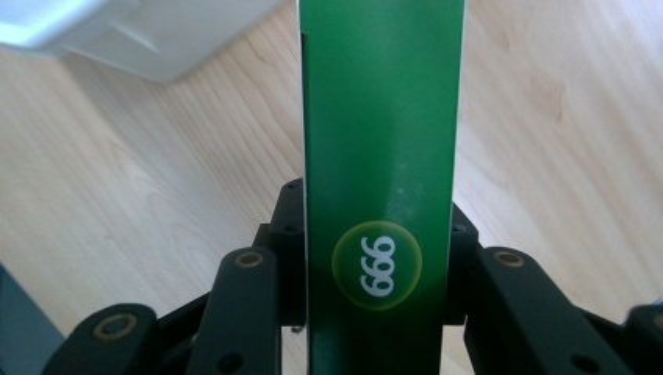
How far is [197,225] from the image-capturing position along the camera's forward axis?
260 mm

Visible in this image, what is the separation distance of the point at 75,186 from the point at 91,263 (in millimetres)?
60

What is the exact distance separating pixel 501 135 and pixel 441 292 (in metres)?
0.22

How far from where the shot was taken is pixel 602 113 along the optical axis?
0.839ft

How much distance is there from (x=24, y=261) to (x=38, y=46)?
0.715 feet

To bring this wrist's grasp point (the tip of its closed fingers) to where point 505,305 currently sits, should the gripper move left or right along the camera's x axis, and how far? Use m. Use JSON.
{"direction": "right", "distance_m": 0.022}

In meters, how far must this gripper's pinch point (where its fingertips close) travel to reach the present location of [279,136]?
0.16

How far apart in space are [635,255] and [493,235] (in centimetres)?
11.6

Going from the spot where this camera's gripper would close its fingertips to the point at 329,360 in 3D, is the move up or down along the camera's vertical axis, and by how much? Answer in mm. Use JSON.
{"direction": "down", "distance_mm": 31}

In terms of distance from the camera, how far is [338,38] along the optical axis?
6.3 cm

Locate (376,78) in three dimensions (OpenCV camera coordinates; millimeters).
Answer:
(9, -20, 64)

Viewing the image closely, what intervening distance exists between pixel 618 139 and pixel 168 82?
339mm

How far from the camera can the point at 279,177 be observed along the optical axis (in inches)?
10.11

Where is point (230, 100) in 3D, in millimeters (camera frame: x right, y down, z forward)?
(-74, -64, 251)

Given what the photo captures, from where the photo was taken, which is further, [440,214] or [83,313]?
[83,313]

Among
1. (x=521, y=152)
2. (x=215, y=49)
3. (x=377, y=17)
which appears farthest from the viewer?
(x=521, y=152)

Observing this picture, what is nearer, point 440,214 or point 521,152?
point 440,214

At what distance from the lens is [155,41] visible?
18.2cm

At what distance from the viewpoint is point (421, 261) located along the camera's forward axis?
2.72 inches

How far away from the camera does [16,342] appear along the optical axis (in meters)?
0.26

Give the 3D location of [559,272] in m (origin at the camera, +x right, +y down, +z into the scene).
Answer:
(0.181, 0.068, 0.268)

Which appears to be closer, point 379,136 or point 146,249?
point 379,136

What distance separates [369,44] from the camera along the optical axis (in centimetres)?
6.3

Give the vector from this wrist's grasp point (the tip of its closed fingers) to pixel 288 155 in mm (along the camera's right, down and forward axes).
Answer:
(-41, -30, 143)

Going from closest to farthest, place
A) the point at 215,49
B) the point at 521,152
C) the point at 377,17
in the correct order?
the point at 377,17, the point at 215,49, the point at 521,152

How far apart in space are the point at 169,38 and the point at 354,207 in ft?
0.58

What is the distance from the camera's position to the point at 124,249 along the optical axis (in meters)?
0.26
